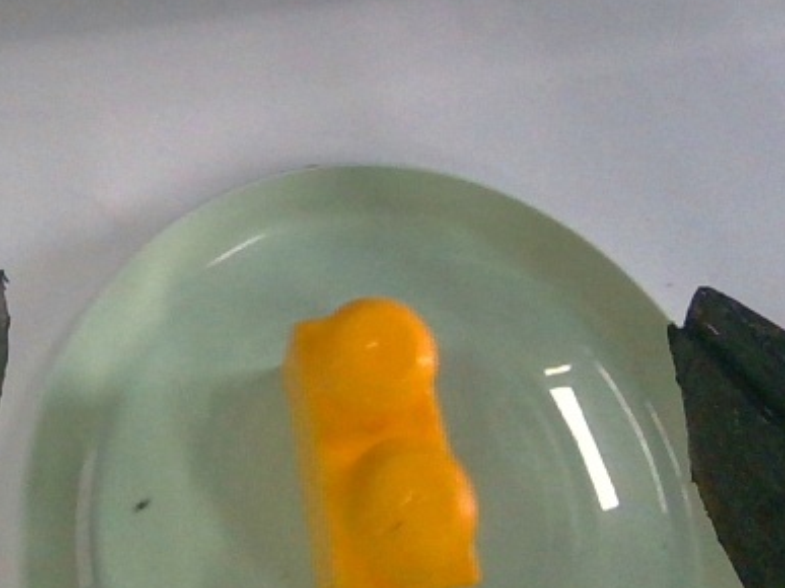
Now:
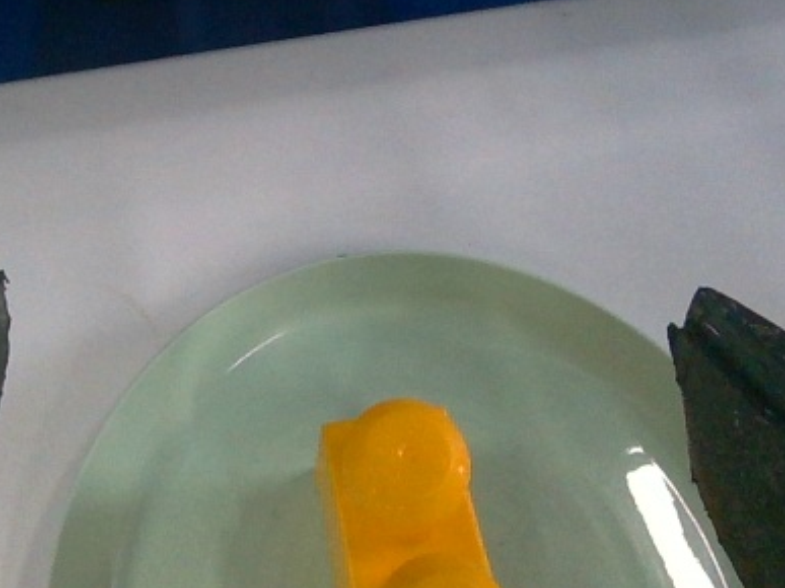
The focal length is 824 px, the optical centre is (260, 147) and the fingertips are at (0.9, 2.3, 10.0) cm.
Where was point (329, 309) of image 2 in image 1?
[298, 217]
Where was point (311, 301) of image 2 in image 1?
[280, 210]
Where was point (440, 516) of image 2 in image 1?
[405, 405]
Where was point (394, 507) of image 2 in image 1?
[362, 396]
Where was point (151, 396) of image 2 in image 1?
[123, 297]
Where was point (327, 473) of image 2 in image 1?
[296, 368]
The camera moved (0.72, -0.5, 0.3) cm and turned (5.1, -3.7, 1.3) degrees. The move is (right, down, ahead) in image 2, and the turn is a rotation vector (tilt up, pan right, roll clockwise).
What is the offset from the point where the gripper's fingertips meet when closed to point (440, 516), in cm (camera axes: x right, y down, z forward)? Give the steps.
Same point in image 1: (405, 405)
Lens distortion: small
With the camera's turn undone = (405, 405) rotated by (-5.1, 3.7, -1.3) degrees = (473, 488)
Parallax in x = 473 - 440 = 33 px
Pixels from centre = 473 - 260 = 213 px
Depth = (focal length * move right - pixels from centre * move ahead) / parallax = (824 * 0.72 - 213 * 0.3) / 33 = (593.28 - 63.9) / 33 = 529.38 / 33 = 16.0 cm
Right of the camera = (x - centre x) * depth / focal length = (440 - 260) * 16.0 / 824 = 3.5 cm
Down from the camera = (y - centre y) * depth / focal length = (516 - 147) * 16.0 / 824 = 7.2 cm
Offset = (right, down, depth) - fingertips = (3.5, 7.2, 16.0) - (0.9, 2.3, 10.0) = (2.6, 4.9, 6.0) cm
Would the fingertips close on that exact spot? no
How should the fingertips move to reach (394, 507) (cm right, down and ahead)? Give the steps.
Same point in image 1: (362, 396)
Lens distortion: small
With the camera's turn undone = (362, 396) rotated by (-5.1, 3.7, -1.3) degrees = (427, 479)
Parallax in x = 427 - 394 = 33 px
Pixels from centre = 427 - 260 = 167 px
Depth = (focal length * move right - pixels from centre * move ahead) / parallax = (824 * 0.72 - 167 * 0.3) / 33 = (593.28 - 50.1) / 33 = 543.18 / 33 = 16.5 cm
Right of the camera = (x - centre x) * depth / focal length = (394 - 260) * 16.5 / 824 = 2.7 cm
Down from the camera = (y - centre y) * depth / focal length = (507 - 147) * 16.5 / 824 = 7.2 cm
Offset = (right, down, depth) - fingertips = (2.7, 7.2, 16.5) - (0.9, 2.3, 10.0) = (1.8, 4.9, 6.5) cm
Would the fingertips close on that exact spot? no
